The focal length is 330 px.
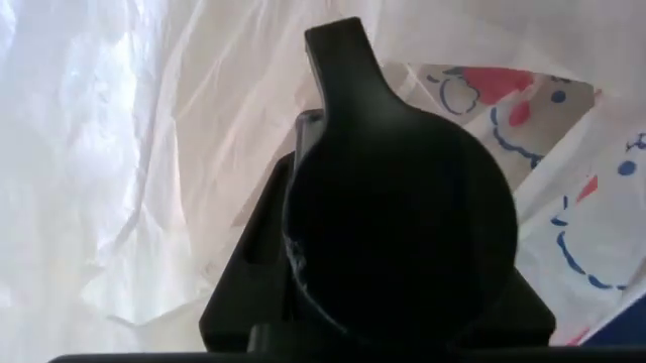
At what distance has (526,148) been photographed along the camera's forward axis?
7.00 inches

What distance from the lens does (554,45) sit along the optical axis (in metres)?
0.16

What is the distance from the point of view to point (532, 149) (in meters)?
0.18

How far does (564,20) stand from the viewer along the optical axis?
0.489ft

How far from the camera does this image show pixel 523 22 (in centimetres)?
15.9

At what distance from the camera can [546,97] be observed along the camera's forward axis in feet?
0.57
